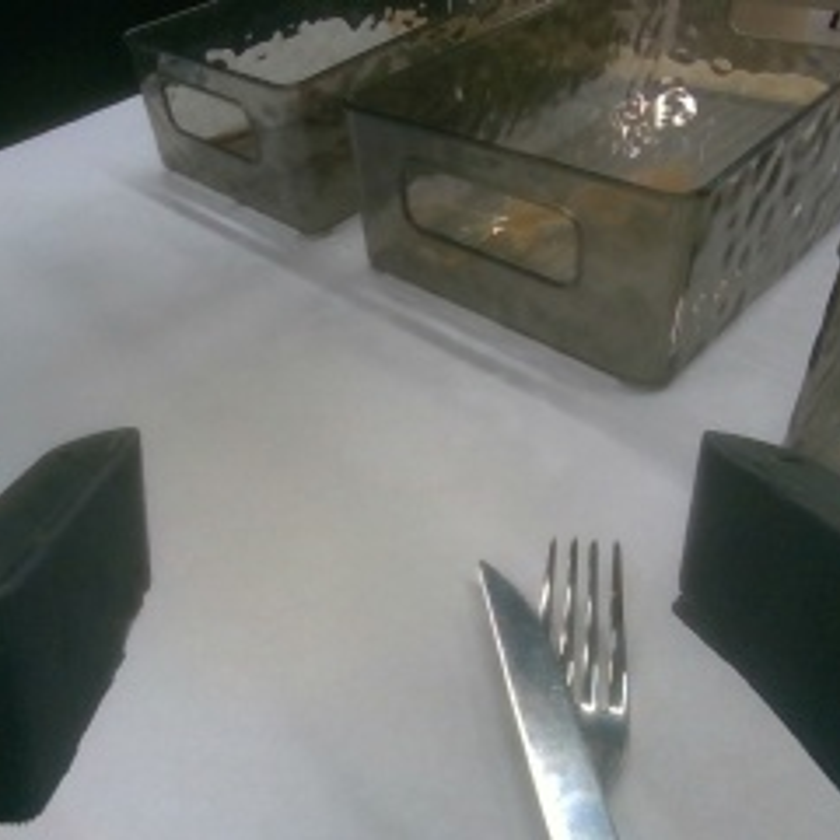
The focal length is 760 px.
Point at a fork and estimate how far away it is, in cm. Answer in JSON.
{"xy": [589, 652], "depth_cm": 20.1}
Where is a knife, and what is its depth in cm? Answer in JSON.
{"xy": [561, 761], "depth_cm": 17.9}
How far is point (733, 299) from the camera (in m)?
0.275
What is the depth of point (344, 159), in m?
0.365
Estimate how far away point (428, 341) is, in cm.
30.9
